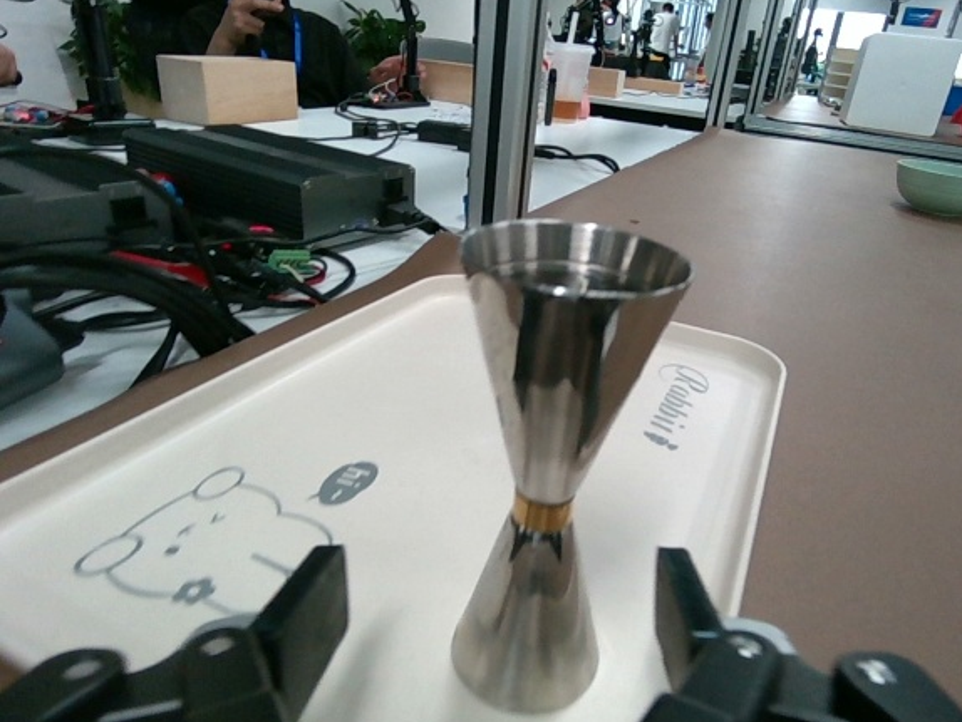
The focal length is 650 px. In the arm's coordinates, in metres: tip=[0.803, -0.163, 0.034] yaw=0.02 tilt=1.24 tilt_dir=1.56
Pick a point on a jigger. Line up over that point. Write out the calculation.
Jigger: pixel (562, 446)
Spot straight below the gripper: (500, 596)
Gap right in the image ≈ 0.011 m
Gap up in the image ≈ -0.010 m, after correcting for the viewing angle (in raw pixels, the point is above the landing spot)
Image right, in the arm's axes = (cos(yaw), sin(yaw)) = (cos(0.02), sin(0.02)) = (1.000, 0.020)
Image up, in the arm's axes = (-sin(yaw), cos(yaw)) = (-0.020, 1.000)
Move = gap right * image right + gap up * image up = 0.011 * (1.000, 0.020) + (-0.010) * (-0.020, 1.000) = (0.011, -0.010) m
New position = tip + move = (0.803, -0.163) + (0.011, -0.010) = (0.814, -0.173) m
Distance to move = sqrt(0.011^2 + (-0.010)^2) = 0.015 m
Lined up before moving (within 0.02 m)? 0.015 < 0.02, so yes
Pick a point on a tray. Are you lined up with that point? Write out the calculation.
Tray: pixel (704, 392)
Spot straight below the gripper: (500, 596)
Gap right in the image ≈ 0.095 m
Gap up in the image ≈ 0.169 m
Image right, in the arm's axes = (cos(yaw), sin(yaw)) = (cos(0.02), sin(0.02)) = (1.000, 0.020)
Image up, in the arm's axes = (-sin(yaw), cos(yaw)) = (-0.020, 1.000)
Move = gap right * image right + gap up * image up = 0.095 * (1.000, 0.020) + 0.169 * (-0.020, 1.000) = (0.092, 0.171) m
New position = tip + move = (0.803, -0.163) + (0.092, 0.171) = (0.895, 0.008) m
Distance to move = sqrt(0.092^2 + 0.171^2) = 0.194 m
Lined up (within 0.02 m)? 0.194 >= 0.02, so no
